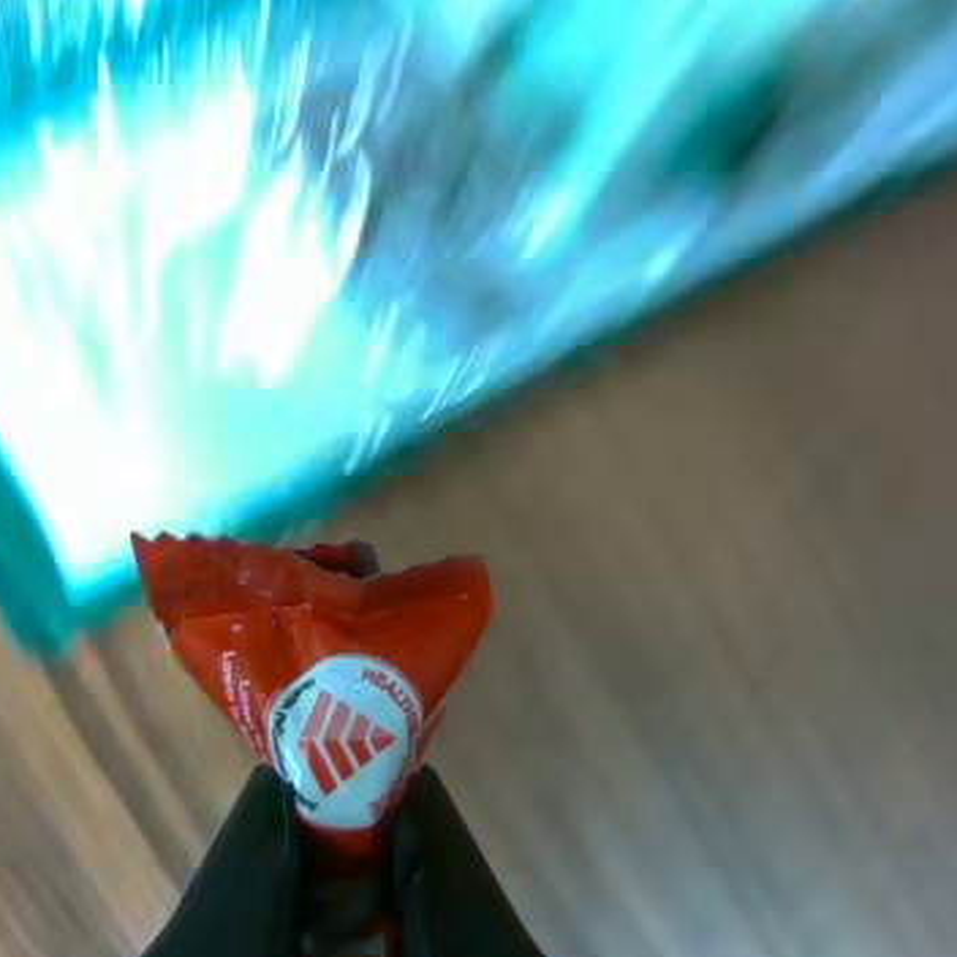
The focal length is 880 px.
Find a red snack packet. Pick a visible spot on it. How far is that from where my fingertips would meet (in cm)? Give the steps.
Where the fingertips would meet: at (348, 808), depth: about 9.5 cm
Red snack packet: at (324, 651), depth: about 8.3 cm
Forward = object depth - fingertip depth = 8.3 - 9.5 = -1.2 cm
Right of the fingertips: about -0.2 cm
Down from the fingertips: about -1.9 cm
Straight-line distance = sqrt(forward^2 + right^2 + down^2) = sqrt((-1.2)^2 + (-0.2)^2 + (-1.9)^2) = 2.3 cm
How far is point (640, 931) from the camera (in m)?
0.138
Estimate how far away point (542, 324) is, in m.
0.129
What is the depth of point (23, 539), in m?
0.136
